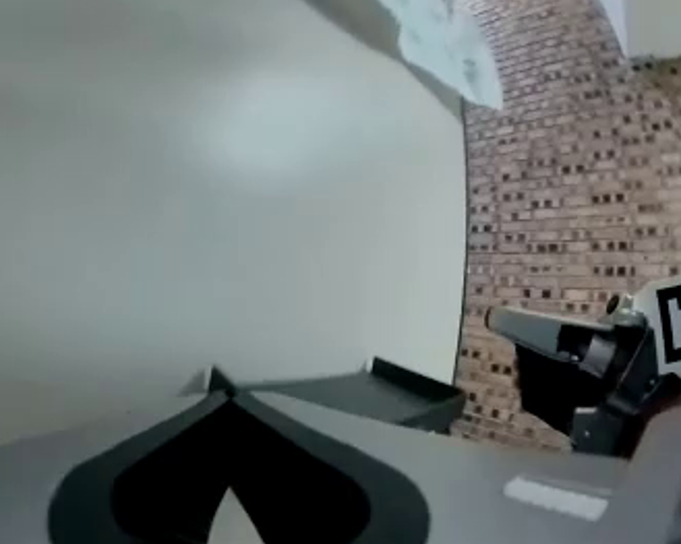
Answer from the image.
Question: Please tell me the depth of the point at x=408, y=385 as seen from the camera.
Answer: 286 mm

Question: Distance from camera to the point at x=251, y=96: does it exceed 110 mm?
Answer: Yes

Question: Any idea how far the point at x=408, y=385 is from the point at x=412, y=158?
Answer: 261 mm

